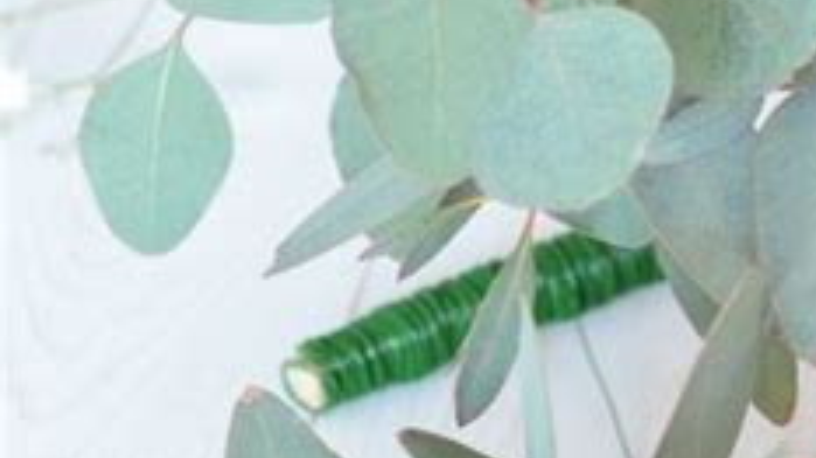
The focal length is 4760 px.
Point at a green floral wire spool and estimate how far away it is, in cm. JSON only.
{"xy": [453, 316], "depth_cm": 102.3}
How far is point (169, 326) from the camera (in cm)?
105.2
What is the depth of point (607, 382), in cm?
102.9
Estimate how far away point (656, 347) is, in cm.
103.8
